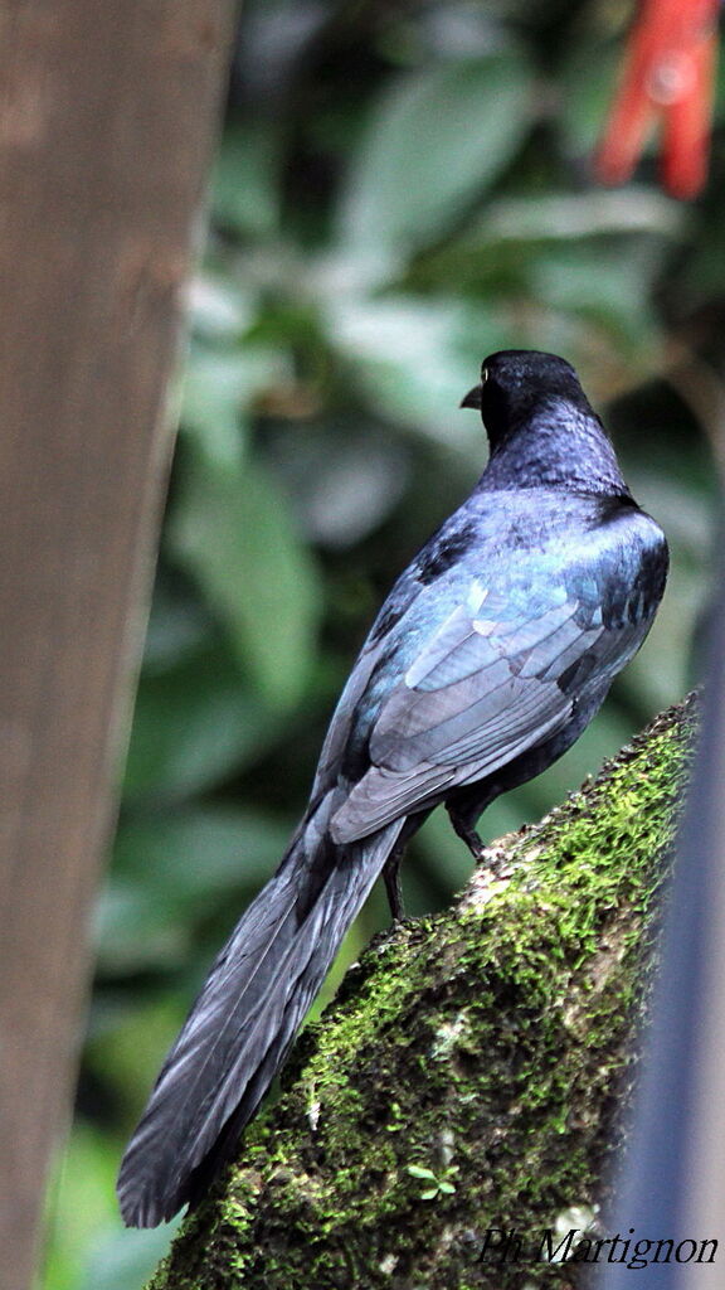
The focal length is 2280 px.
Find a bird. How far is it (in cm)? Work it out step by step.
Location: (421, 737)
Endpoints: (131, 1221), (602, 427)
Span in pixels = sqrt((602 - 131)^2 + (1221 - 427)^2) = 923 px
Physical span ≈ 37.0 cm
Distance = focal length * physical span / span in pixels = 2280 * 37.0 / 923 = 91.4 cm
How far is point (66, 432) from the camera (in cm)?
109.3
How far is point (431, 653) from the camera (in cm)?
91.4
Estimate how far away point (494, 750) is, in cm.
91.0
